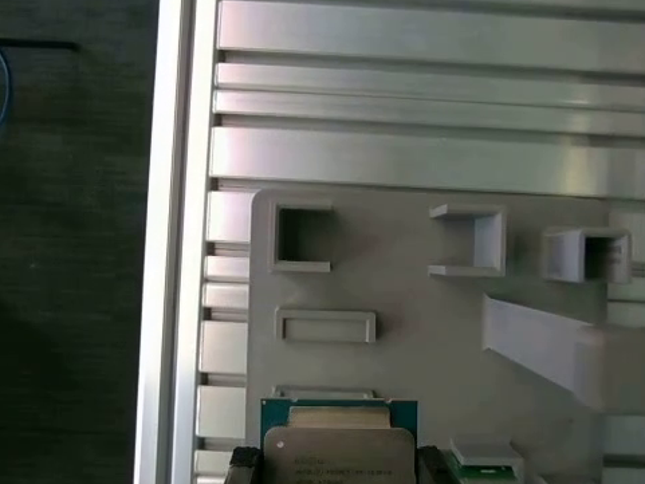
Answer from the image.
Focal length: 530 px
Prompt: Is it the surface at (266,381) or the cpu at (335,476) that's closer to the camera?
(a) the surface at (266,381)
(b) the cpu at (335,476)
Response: b

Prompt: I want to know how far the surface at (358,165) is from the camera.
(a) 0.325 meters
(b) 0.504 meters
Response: a

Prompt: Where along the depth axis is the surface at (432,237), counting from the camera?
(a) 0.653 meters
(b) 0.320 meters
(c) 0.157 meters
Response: b

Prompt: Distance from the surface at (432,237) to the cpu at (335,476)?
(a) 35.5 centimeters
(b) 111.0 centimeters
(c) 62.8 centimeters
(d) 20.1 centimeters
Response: d

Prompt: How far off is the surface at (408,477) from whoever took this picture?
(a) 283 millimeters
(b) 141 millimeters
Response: b

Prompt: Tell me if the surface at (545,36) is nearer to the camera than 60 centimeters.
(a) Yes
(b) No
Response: a

